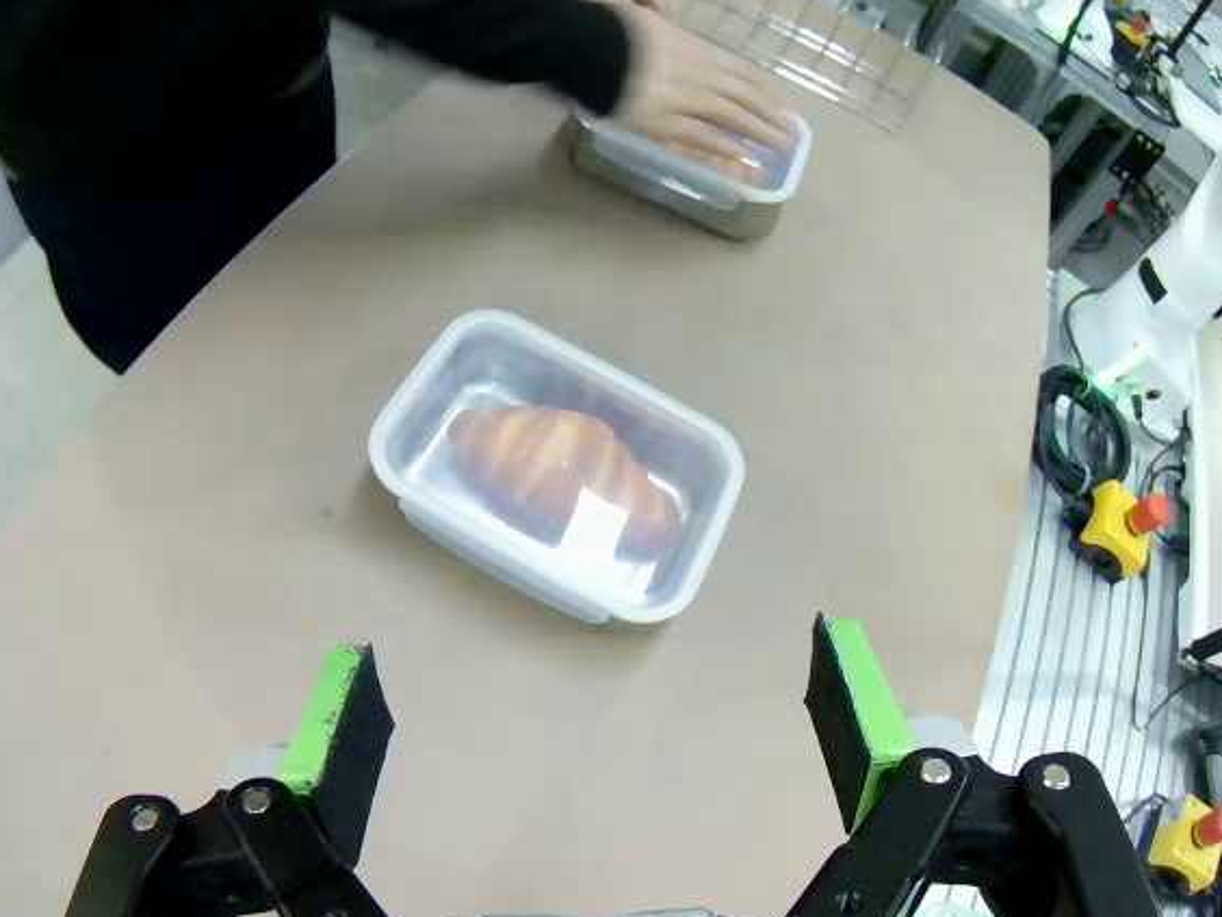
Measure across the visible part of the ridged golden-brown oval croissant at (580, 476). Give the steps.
Actual size ≈ 13.1 cm
Edges: (456, 448), (667, 496)
Size in pixels = √((667 − 456)² + (496 − 448)²) = 216 px
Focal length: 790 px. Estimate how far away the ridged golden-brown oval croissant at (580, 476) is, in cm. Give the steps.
Depth = focal length × actual size ÷ size in pixels = 790 × 13.1 ÷ 216 = 47.9 cm
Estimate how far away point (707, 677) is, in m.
0.439
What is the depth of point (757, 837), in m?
0.396
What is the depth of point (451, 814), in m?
0.373
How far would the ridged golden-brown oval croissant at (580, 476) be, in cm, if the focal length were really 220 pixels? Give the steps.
Depth = focal length × actual size ÷ size in pixels = 220 × 13.1 ÷ 216 = 13.3 cm
